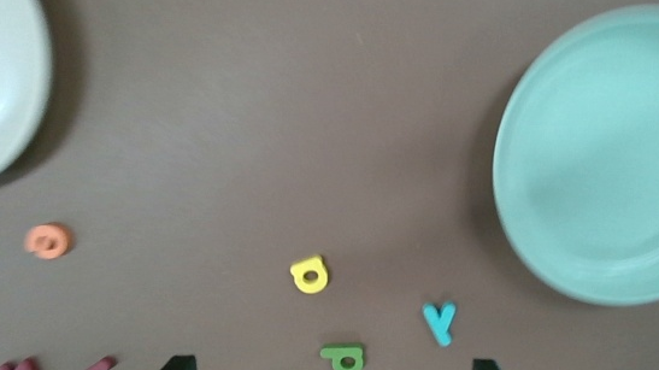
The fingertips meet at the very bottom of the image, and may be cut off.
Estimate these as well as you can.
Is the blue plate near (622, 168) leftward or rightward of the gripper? My answer: right.
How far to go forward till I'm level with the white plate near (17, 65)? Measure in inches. 7in forward.
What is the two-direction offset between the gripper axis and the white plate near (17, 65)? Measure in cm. It's 23cm to the left and 13cm up.
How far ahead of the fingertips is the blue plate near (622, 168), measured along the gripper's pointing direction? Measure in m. 0.18m from the fingertips.
